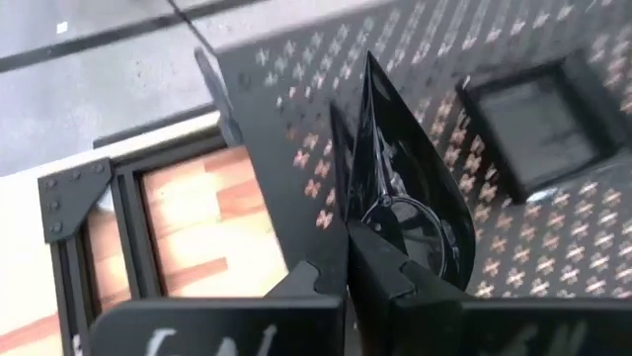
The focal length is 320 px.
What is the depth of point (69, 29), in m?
1.205
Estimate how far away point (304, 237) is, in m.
0.148
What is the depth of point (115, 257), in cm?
27.0
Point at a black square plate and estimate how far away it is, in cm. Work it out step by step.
Pixel: (545, 114)
Edges: (486, 143), (607, 91)
Size in pixels = √((607 - 486)² + (143 - 91)²) = 132 px
Actual size ≈ 6.1 cm
Distance from the camera = focal length · actual size / size in pixels = 320 · 6.1 / 132 = 14.8 cm
